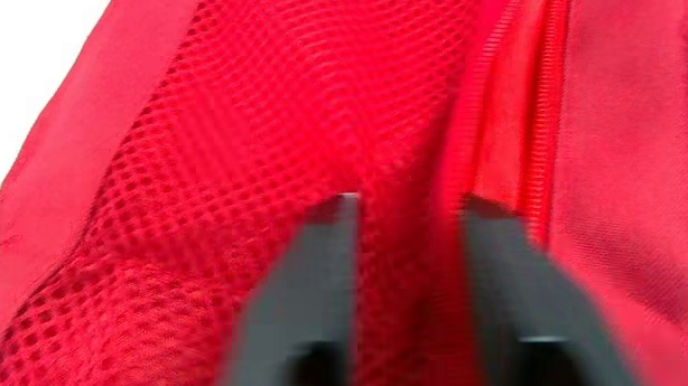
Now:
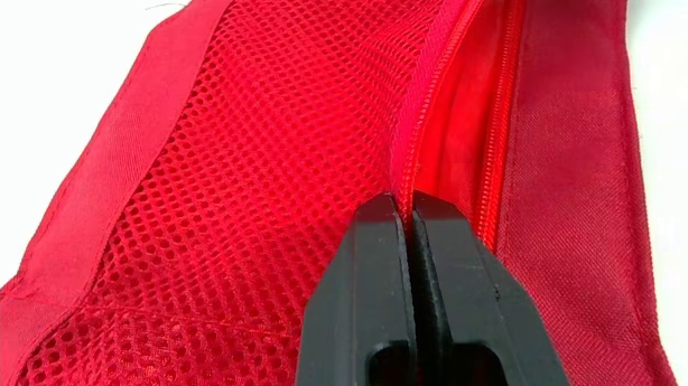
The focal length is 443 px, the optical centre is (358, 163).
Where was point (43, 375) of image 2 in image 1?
[34, 337]
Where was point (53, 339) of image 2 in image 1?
[42, 295]
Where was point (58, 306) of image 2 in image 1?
[48, 257]
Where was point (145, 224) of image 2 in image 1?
[150, 167]
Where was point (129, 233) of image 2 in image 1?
[131, 177]
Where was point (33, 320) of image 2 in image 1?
[17, 273]
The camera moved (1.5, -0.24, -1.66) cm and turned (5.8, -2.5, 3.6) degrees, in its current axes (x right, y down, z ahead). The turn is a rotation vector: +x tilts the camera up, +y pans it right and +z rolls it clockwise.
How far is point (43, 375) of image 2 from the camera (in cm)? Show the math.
In image 1: (34, 337)
Lens distortion: small
Without the rotation = (34, 337) rotated by (-5.8, 2.5, -3.6) degrees = (61, 405)
Parallax in y = 405 - 375 = 30 px
Pixels from centre = 405 - 163 = 242 px
Depth = (focal length * move down - pixels from centre * move ahead) / parallax = (443 * (-0.24) - 242 * (-1.66)) / 30 = (-106.32 - (-401.72)) / 30 = 295.4 / 30 = 9.8 cm
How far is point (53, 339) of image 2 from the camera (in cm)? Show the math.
In image 1: (42, 295)
Lens distortion: small
Without the rotation = (42, 295) rotated by (-5.8, 2.5, -3.6) degrees = (69, 360)
Parallax in y = 360 - 339 = 21 px
Pixels from centre = 360 - 163 = 197 px
Depth = (focal length * move down - pixels from centre * move ahead) / parallax = (443 * (-0.24) - 197 * (-1.66)) / 21 = (-106.32 - (-327.02)) / 21 = 220.7 / 21 = 10.5 cm
